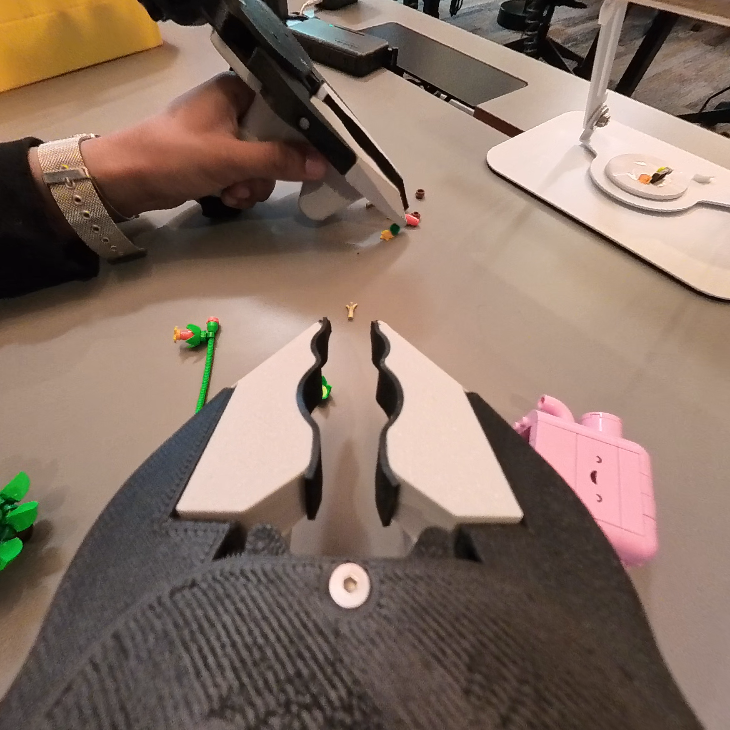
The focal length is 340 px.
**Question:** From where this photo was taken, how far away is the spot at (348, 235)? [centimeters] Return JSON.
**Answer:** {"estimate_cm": 25.3}

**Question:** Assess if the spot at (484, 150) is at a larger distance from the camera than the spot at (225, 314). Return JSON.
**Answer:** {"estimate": true}

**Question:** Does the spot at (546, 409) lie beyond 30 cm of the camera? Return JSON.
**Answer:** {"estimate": false}

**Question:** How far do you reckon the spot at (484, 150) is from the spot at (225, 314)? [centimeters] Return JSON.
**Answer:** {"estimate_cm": 28.7}

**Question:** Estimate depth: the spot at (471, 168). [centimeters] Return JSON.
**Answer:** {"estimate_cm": 30.3}

